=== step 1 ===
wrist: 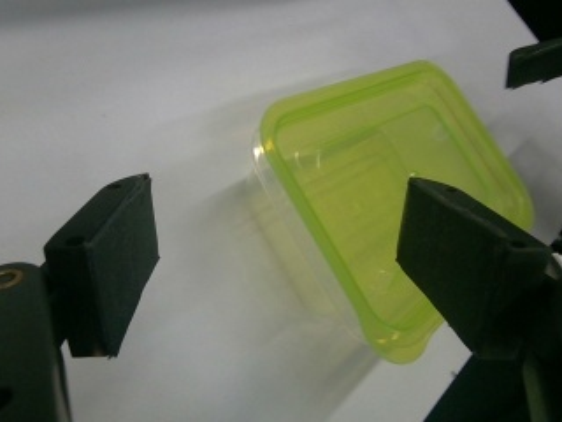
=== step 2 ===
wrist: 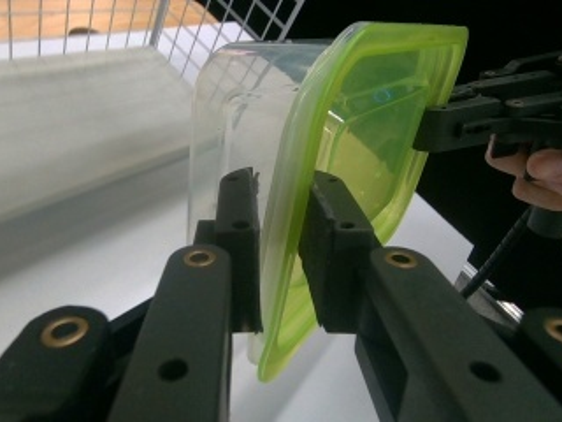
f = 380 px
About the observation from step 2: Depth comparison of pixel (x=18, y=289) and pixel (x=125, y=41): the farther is pixel (x=125, y=41).
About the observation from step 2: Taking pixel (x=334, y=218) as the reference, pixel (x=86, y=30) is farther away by 0.34m.
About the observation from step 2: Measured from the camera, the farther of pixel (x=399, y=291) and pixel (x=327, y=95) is pixel (x=327, y=95).
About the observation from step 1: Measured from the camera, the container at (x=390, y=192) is 0.24m away.
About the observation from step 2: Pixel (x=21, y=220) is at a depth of 0.27m.
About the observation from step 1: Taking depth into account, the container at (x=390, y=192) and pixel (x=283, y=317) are 0.11m apart.
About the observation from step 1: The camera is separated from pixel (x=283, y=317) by 0.18m.
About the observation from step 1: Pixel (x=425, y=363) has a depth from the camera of 0.21m.
